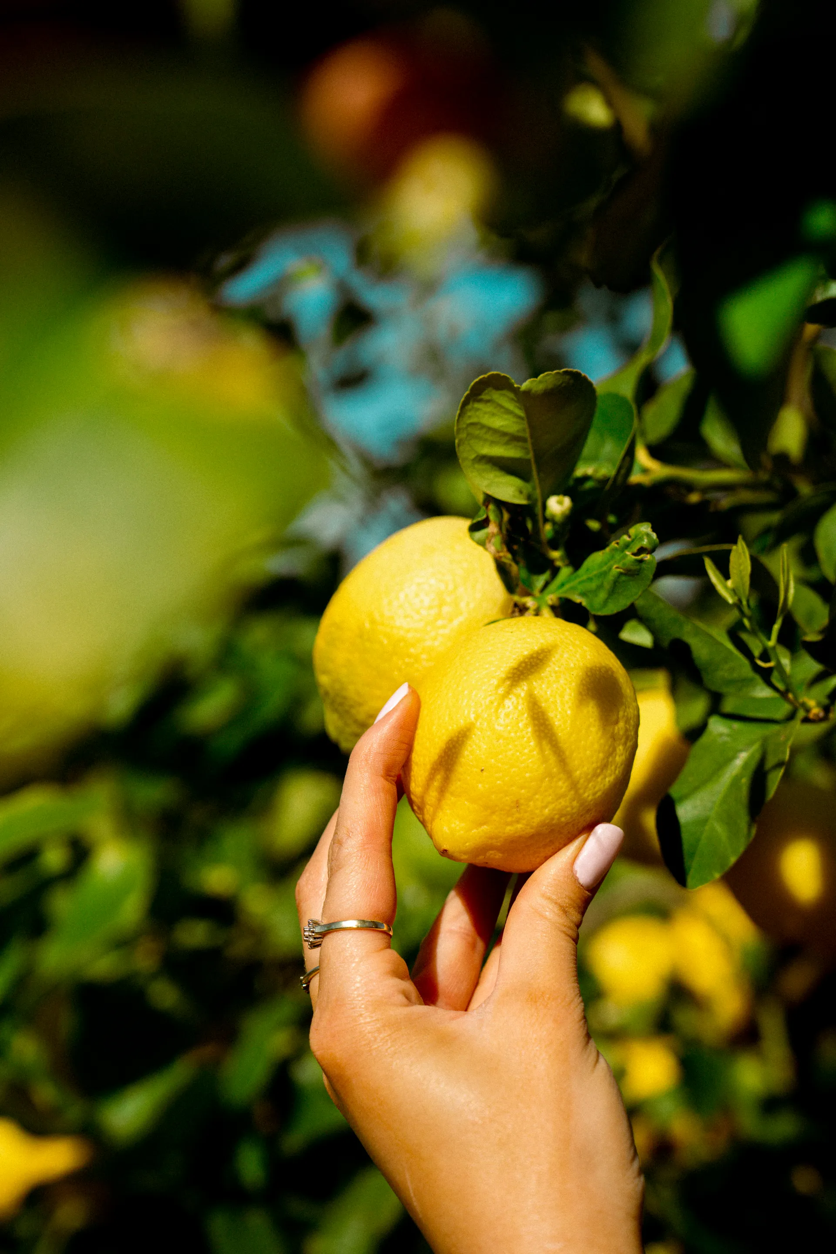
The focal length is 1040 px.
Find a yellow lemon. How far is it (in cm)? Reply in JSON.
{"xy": [521, 743], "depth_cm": 27.3}
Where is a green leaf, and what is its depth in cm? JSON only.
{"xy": [723, 793], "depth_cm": 29.0}
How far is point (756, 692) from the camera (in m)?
0.299
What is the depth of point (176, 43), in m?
0.133
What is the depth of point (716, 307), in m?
0.258
